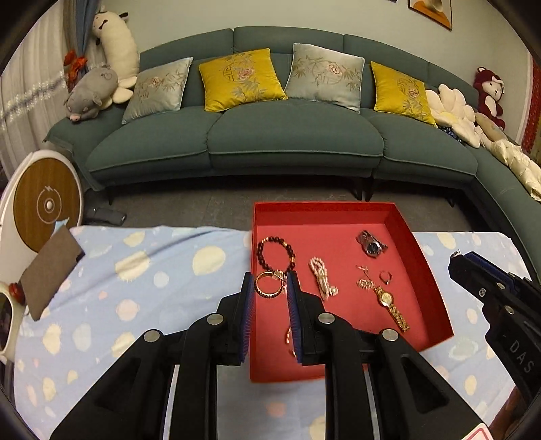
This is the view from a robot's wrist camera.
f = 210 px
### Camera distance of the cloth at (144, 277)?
Approximately 27.0 centimetres.

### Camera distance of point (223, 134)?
Approximately 72.5 centimetres.

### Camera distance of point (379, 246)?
Approximately 28.8 centimetres.

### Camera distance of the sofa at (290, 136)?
Approximately 71.5 centimetres.

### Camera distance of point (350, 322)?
Approximately 23.1 centimetres.

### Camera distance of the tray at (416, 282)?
Approximately 24.9 centimetres.

